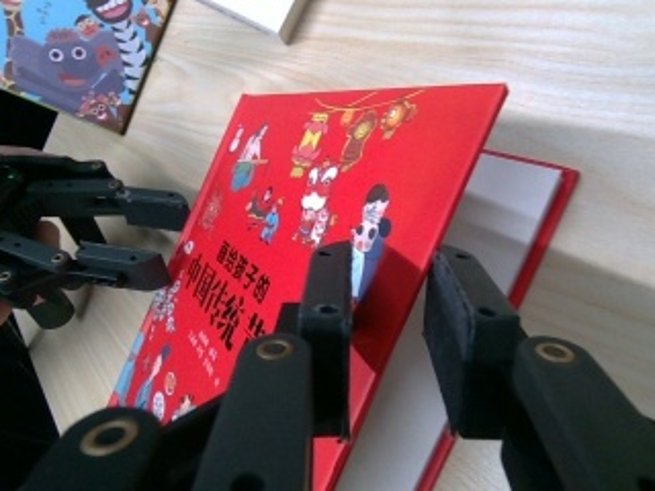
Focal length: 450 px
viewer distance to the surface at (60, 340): 33.6 centimeters
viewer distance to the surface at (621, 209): 11.7 centimeters
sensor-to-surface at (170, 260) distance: 24.9 centimeters
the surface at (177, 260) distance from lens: 24.0 centimeters
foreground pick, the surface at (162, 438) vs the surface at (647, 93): the surface at (162, 438)
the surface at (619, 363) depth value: 10.9 centimeters
